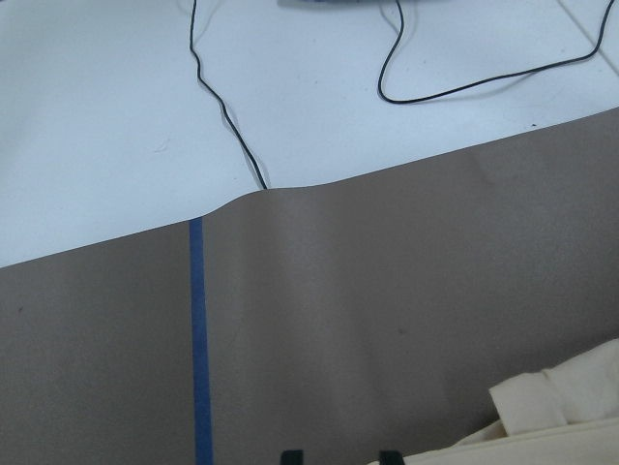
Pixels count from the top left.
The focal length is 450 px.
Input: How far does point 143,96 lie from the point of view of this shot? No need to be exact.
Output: 59 cm.
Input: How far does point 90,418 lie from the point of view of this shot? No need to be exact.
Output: 27 cm.
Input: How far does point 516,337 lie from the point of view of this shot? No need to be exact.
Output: 24 cm.
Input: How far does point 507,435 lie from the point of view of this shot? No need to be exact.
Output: 20 cm.
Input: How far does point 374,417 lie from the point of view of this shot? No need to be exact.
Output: 23 cm.
